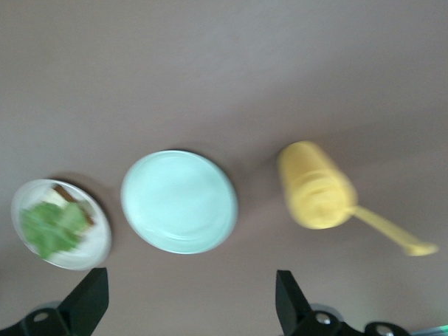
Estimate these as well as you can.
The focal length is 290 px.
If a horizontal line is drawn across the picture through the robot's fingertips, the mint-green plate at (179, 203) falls above it.
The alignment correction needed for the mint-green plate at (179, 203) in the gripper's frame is 0.047 m to the left and 0.038 m down.
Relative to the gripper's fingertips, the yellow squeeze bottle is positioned 0.125 m to the right, 0.017 m up and 0.138 m forward.
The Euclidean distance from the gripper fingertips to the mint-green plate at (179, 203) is 0.356 m.
